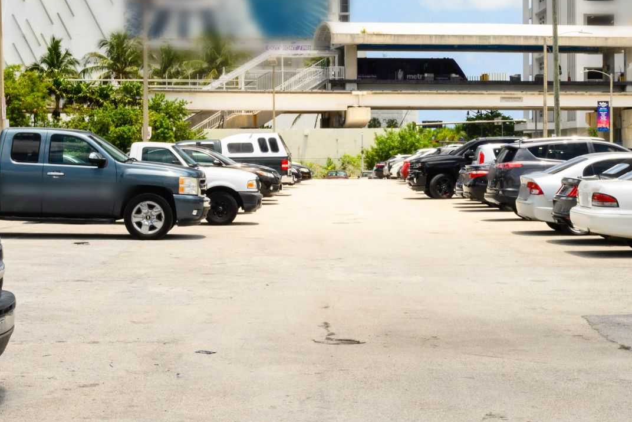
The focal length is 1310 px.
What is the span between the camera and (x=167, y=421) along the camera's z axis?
7510 mm

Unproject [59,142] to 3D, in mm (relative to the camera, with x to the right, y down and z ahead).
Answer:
(-4313, -1154, 22057)

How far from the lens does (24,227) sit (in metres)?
25.6

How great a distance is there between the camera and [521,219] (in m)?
28.9

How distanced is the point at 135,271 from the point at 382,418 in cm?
932

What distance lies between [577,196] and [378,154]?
58.0 m

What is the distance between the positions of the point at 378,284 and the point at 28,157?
873cm

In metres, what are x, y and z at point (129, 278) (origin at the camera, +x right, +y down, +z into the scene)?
(-2.20, 0.80, 15.47)

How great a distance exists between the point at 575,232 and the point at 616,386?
14.9 meters

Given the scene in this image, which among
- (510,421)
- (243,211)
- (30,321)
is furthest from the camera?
(243,211)

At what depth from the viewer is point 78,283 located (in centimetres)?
1486

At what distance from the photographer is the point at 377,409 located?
25.6ft

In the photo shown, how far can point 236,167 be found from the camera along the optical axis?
29077 mm

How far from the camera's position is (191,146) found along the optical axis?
122 ft

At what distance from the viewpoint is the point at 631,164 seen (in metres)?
20.2

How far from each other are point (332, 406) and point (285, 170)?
41163 millimetres

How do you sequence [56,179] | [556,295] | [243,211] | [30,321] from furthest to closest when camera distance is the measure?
[243,211], [56,179], [556,295], [30,321]

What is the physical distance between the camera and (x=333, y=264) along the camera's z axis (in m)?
17.9

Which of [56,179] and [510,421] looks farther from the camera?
[56,179]

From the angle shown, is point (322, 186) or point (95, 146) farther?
point (322, 186)

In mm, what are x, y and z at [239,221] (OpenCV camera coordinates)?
(-1707, 221, 29306)

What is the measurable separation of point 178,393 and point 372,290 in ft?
20.9

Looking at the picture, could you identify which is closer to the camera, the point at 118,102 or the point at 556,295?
the point at 556,295
